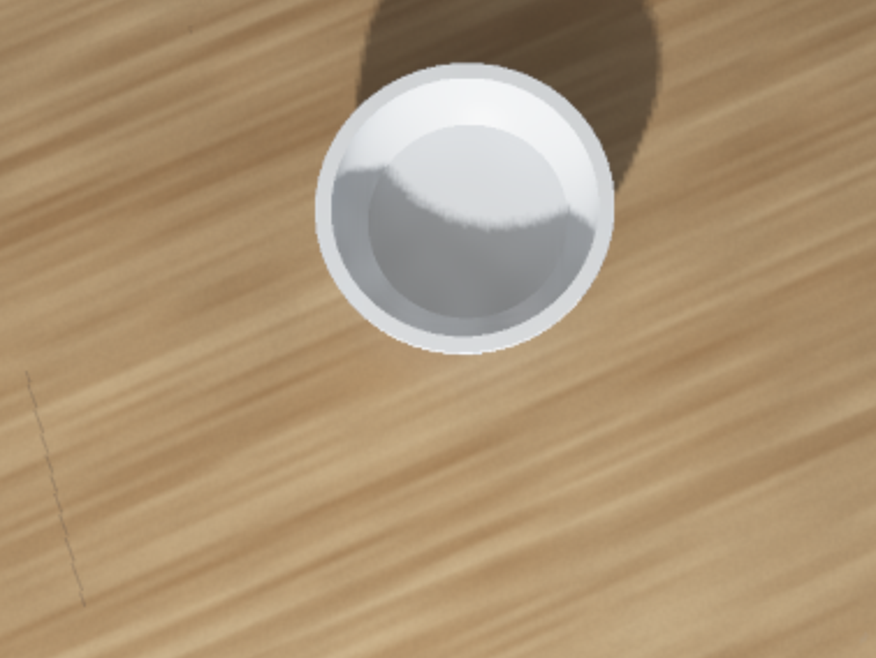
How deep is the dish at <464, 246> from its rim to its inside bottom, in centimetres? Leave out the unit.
1.0
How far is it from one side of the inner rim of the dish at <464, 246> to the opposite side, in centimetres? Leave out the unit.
4.5
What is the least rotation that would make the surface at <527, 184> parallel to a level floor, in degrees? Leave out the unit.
0
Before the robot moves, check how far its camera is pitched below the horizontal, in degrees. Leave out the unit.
78
